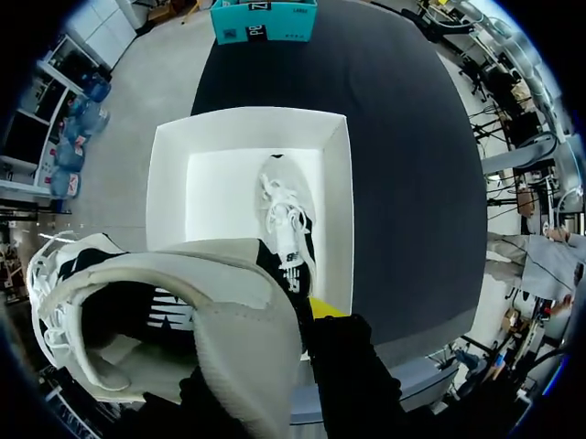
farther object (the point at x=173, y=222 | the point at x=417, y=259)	The point at x=417, y=259
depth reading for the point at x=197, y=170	0.37 meters
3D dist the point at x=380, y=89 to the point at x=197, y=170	0.53 meters
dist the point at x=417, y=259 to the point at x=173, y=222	0.56 meters
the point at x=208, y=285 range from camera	0.07 meters
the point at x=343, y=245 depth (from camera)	0.29 meters
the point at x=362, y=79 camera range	0.41 meters
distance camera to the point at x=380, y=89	0.41 meters
